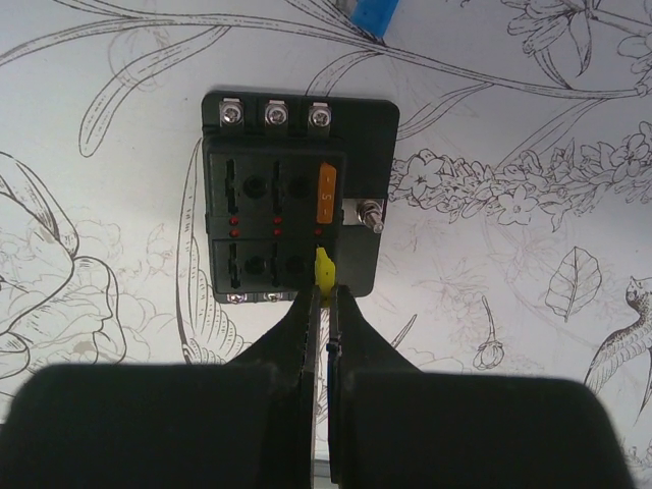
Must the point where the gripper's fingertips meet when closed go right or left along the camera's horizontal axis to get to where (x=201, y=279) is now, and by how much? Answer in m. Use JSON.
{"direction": "left", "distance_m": 0.049}

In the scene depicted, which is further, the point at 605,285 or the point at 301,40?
the point at 605,285

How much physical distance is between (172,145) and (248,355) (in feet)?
0.303

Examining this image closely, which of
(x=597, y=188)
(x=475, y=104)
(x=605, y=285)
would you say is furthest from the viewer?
(x=605, y=285)

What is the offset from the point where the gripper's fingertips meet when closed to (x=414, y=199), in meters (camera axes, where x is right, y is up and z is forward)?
(0.042, 0.038, 0.022)

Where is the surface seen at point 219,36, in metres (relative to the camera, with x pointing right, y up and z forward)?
(-0.036, 0.068, 0.129)

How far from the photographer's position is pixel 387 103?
14.8 centimetres

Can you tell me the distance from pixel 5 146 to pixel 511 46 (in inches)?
7.16

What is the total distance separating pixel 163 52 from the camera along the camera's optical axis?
128 millimetres

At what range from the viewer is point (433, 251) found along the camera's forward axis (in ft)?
0.609

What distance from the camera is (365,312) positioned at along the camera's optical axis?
19.5 centimetres

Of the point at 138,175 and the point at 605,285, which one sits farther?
the point at 605,285

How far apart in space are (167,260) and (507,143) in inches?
5.87

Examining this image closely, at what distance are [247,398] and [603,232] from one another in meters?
0.224

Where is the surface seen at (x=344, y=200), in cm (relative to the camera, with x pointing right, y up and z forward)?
(0.6, 1.8, 15.7)

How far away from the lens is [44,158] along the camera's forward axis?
13.6 centimetres

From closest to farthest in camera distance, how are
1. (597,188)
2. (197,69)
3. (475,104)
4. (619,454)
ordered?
(619,454) → (197,69) → (475,104) → (597,188)

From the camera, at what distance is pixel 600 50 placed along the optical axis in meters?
0.156

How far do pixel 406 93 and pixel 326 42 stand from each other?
0.035 meters

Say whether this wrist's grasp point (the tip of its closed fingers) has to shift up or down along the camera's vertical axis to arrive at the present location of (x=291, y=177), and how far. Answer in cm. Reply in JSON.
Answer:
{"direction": "up", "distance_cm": 4.1}

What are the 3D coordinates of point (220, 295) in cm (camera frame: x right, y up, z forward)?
(-4.1, -1.9, 15.3)

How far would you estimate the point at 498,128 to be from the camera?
16.3cm

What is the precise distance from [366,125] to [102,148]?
94 millimetres

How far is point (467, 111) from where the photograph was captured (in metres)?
0.157

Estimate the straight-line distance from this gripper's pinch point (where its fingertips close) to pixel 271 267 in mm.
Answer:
19

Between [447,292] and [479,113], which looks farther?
[447,292]

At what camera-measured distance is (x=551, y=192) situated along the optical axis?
0.183 metres
